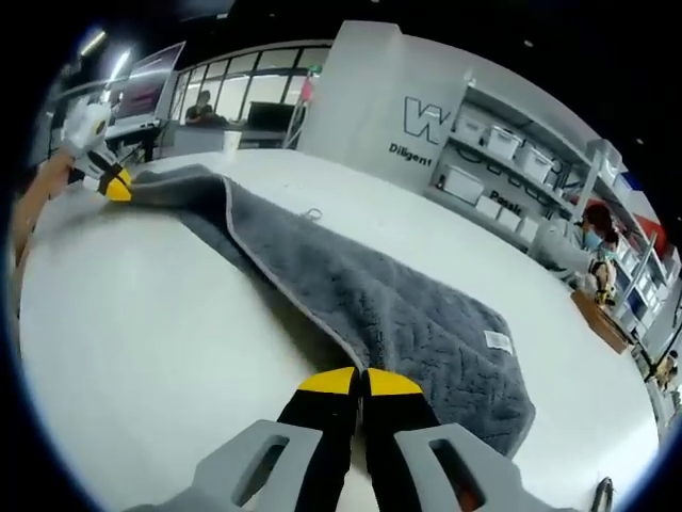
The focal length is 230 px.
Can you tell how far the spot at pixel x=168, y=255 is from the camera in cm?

Approx. 19.0 centimetres

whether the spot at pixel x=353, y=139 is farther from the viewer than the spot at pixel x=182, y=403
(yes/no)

Yes

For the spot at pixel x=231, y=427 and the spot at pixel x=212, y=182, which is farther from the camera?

The spot at pixel x=212, y=182

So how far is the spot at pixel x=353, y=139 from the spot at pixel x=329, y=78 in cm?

Approx. 90.7 centimetres

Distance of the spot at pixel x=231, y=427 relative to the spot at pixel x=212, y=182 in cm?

Approx. 29.7 centimetres

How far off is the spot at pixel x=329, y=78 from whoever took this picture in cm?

Approx. 204.7 centimetres

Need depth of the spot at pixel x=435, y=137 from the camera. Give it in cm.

Approx. 212.5 centimetres

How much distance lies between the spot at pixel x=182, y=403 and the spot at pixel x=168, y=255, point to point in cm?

Approx. 17.1 centimetres

